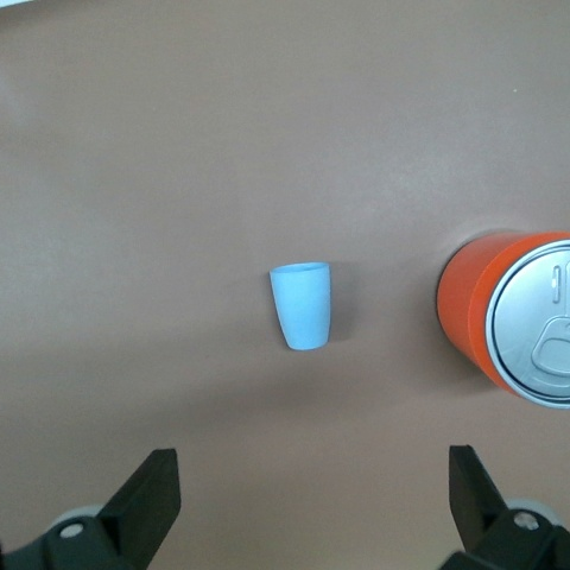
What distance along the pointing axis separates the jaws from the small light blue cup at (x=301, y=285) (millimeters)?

413 mm.

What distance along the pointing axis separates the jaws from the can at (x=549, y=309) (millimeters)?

277 mm.

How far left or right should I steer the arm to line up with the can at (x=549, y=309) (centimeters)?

21.0 cm right.

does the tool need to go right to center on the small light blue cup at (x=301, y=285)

No.

